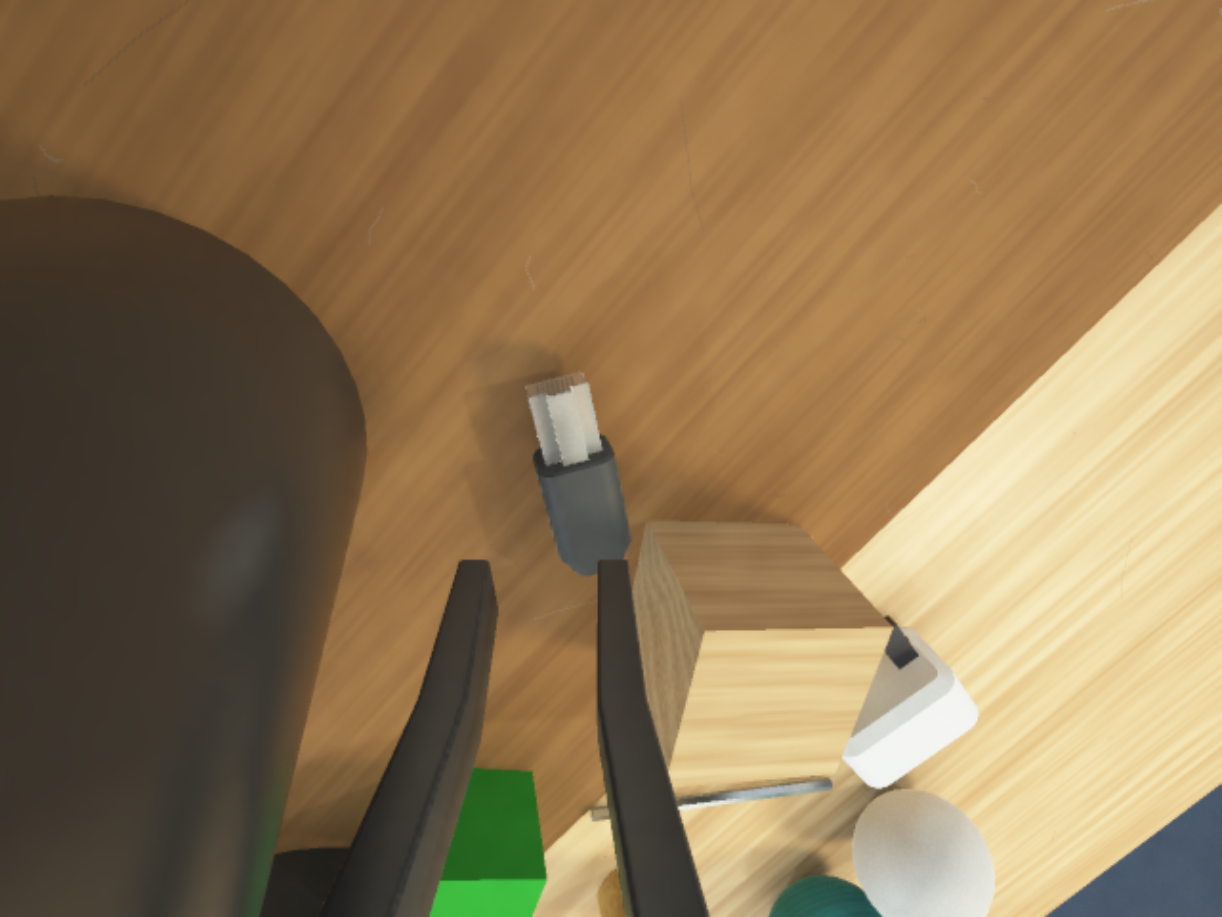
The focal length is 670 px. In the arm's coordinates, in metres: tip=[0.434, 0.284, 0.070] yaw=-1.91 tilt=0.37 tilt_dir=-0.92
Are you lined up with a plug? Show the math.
Plug: pixel (577, 474)
Going straight down, the gripper lands at: (522, 481)
Offset right in the picture ≈ 0.009 m
Offset up in the picture ≈ 0.007 m
Picture right, in the arm's axes = (cos(yaw), sin(yaw)) = (cos(-1.91), sin(-1.91)) = (-0.333, -0.943)
Picture up, in the arm's axes = (-sin(yaw), cos(yaw)) = (0.943, -0.333)
Move = offset right × picture right + offset up × picture up = 0.009 × (-0.333, -0.943) + 0.007 × (0.943, -0.333) = (0.004, -0.011) m
Goal = tip + move = (0.434, 0.284) + (0.004, -0.011) = (0.438, 0.273) m
Length of the move = √(0.004² + (-0.011)²) = 0.012 m
Lined up (within 0.02 m)? 0.012 < 0.02, so yes
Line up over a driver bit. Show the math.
Driver bit: pixel (736, 795)
Going straight down, the gripper lands at: (522, 481)
Offset right in the picture ≈ 0.057 m
Offset up in the picture ≈ -0.111 m
Picture right, in the arm's axes = (cos(yaw), sin(yaw)) = (cos(-1.91), sin(-1.91)) = (-0.333, -0.943)
Picture up, in the arm's axes = (-sin(yaw), cos(yaw)) = (0.943, -0.333)
Move = offset right × picture right + offset up × picture up = 0.057 × (-0.333, -0.943) + (-0.111) × (0.943, -0.333) = (-0.124, -0.017) m
Goal = tip + move = (0.434, 0.284) + (-0.124, -0.017) = (0.310, 0.267) m
Length of the move = √((-0.124)² + (-0.017)²) = 0.125 m
Lined up before the move (within 0.02 m)? 0.125 ≥ 0.02, so no
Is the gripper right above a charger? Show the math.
Charger: pixel (907, 711)
Going straight down, the gripper lands at: (522, 481)
Offset right in the picture ≈ 0.090 m
Offset up in the picture ≈ -0.064 m
Picture right, in the arm's axes = (cos(yaw), sin(yaw)) = (cos(-1.91), sin(-1.91)) = (-0.333, -0.943)
Picture up, in the arm's axes = (-sin(yaw), cos(yaw)) = (0.943, -0.333)
Move = offset right × picture right + offset up × picture up = 0.090 × (-0.333, -0.943) + (-0.064) × (0.943, -0.333) = (-0.090, -0.064) m
Goal = tip + move = (0.434, 0.284) + (-0.090, -0.064) = (0.344, 0.220) m
Length of the move = √((-0.090)² + (-0.064)²) = 0.110 m
Lined up (within 0.02 m)? 0.110 ≥ 0.02, so no
